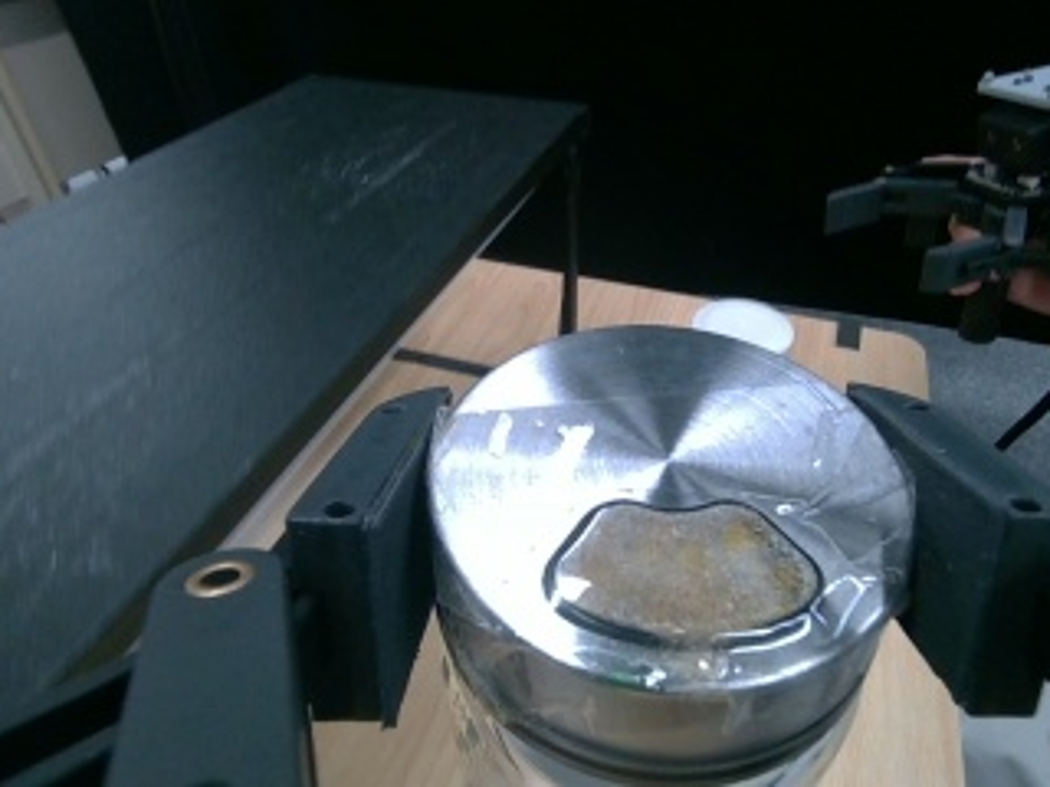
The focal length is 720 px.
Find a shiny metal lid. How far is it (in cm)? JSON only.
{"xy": [674, 490], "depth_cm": 8.1}
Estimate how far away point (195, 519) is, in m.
0.233
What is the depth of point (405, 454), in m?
0.083
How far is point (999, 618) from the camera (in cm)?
7.3
